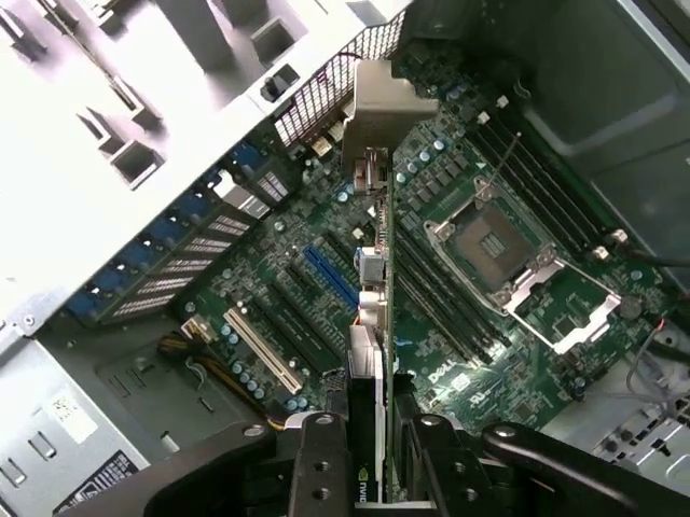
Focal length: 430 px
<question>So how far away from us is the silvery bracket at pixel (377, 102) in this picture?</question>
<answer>~11.4 cm</answer>
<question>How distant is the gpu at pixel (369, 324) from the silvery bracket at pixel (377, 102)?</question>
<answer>~8.0 cm</answer>
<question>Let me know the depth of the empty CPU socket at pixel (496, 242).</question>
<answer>~35.1 cm</answer>
